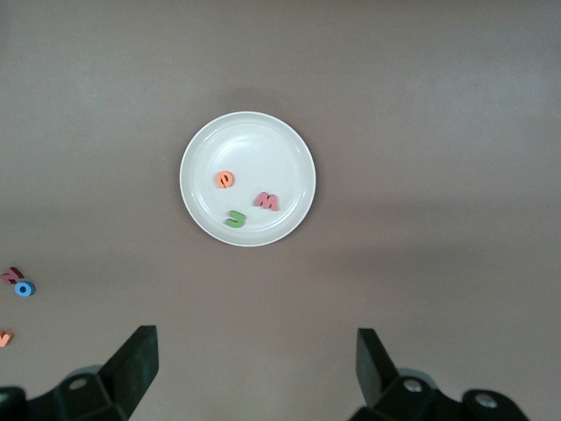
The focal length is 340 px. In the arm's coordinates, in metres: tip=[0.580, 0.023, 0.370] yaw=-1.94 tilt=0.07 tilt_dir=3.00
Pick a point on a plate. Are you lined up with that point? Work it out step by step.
Plate: pixel (252, 145)
Where the gripper would land: (269, 206)
Gap right in the picture ≈ -0.023 m
Gap up in the picture ≈ 0.093 m
Picture right, in the arm's axes = (cos(yaw), sin(yaw)) = (cos(-1.94), sin(-1.94)) = (-0.361, -0.933)
Picture up, in the arm's axes = (-sin(yaw), cos(yaw)) = (0.933, -0.361)
Move = gap right × picture right + gap up × picture up = -0.023 × (-0.361, -0.933) + 0.093 × (0.933, -0.361) = (0.095, -0.012) m
Goal = tip + move = (0.580, 0.023) + (0.095, -0.012) = (0.675, 0.011) m
Length of the move = √(0.095² + (-0.012)²) = 0.096 m
Lined up (within 0.02 m)? 0.096 ≥ 0.02, so no
